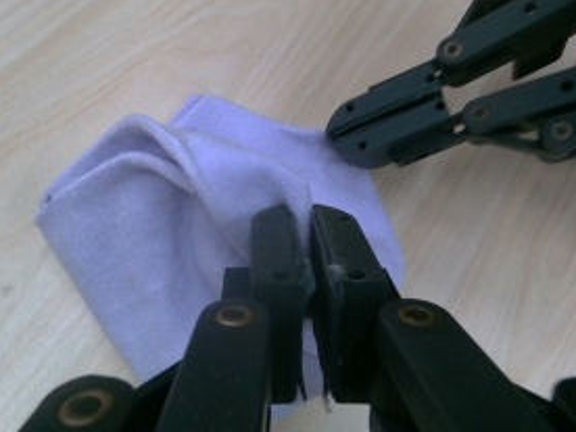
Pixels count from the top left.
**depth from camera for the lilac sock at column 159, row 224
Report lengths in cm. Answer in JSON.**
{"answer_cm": 11.8}

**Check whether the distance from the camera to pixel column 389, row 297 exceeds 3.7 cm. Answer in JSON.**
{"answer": true}

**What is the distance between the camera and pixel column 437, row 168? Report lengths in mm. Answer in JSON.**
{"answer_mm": 201}

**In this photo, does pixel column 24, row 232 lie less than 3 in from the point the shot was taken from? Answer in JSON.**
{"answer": false}

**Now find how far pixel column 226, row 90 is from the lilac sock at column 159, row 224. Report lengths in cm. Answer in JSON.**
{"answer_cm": 8.3}

